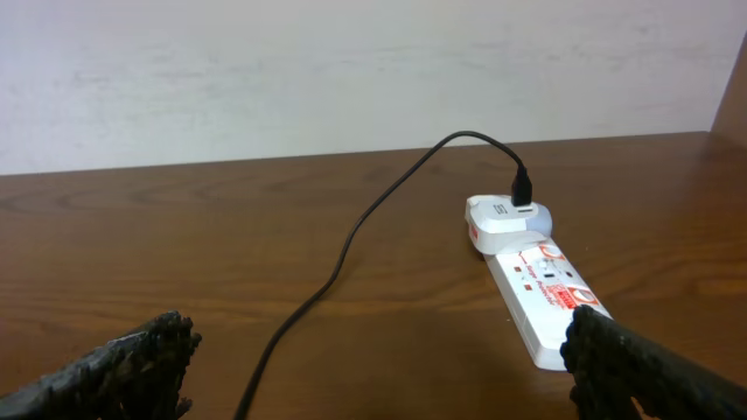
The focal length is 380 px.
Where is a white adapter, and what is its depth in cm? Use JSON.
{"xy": [543, 287], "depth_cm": 30.0}
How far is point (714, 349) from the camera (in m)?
0.271
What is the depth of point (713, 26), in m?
0.544
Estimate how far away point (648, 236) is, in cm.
39.2
